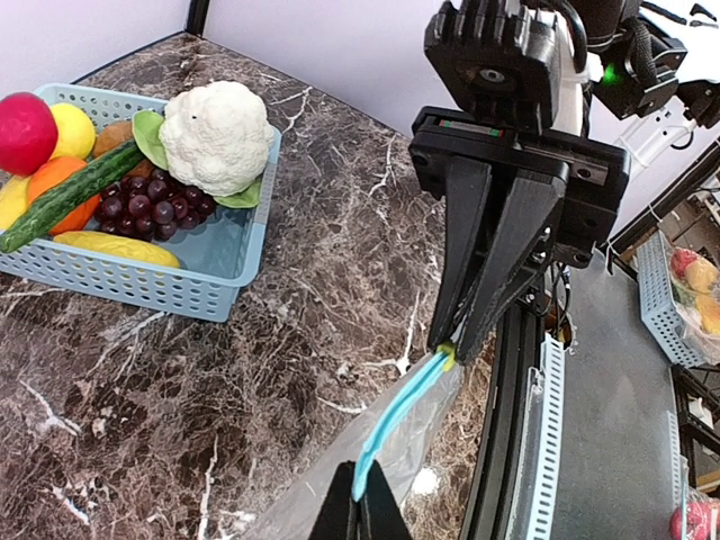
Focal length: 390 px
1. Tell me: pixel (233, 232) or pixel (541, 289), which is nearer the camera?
That's pixel (233, 232).
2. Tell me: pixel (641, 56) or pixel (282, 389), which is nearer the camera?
That's pixel (641, 56).
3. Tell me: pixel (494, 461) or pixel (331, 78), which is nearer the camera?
That's pixel (494, 461).
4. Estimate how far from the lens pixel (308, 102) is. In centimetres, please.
60.1 cm, roughly.
